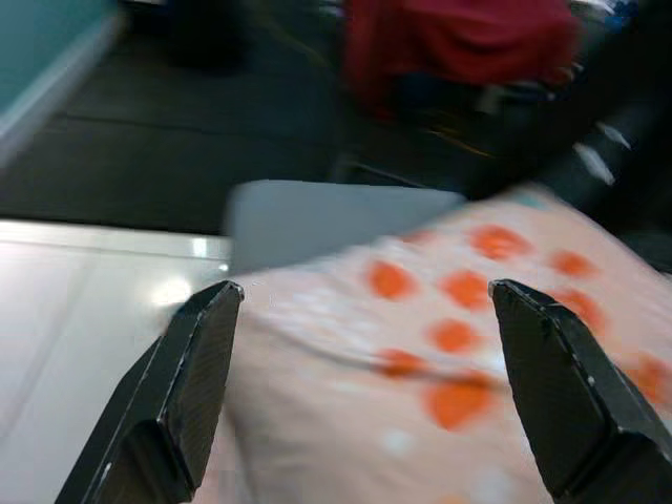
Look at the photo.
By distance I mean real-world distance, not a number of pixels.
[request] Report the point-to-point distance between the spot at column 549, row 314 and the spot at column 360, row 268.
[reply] 425 mm
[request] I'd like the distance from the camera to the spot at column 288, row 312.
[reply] 455 mm
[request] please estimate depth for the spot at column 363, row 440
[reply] 378 mm
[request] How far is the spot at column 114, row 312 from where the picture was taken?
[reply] 968 mm
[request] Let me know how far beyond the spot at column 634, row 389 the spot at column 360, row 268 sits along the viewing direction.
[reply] 439 mm
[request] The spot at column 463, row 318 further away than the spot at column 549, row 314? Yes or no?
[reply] yes
